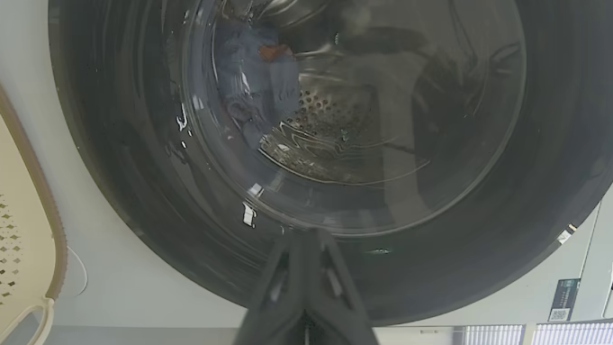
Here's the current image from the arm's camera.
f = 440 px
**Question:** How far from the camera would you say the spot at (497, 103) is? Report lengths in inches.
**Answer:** 14 inches

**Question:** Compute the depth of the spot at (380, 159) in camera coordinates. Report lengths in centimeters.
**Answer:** 42 centimeters

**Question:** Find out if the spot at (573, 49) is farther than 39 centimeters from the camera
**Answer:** nope

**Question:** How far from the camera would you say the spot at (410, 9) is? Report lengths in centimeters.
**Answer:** 35 centimeters

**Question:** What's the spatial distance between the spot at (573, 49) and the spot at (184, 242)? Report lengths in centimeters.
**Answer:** 36 centimeters

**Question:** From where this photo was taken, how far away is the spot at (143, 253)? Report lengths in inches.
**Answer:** 19 inches

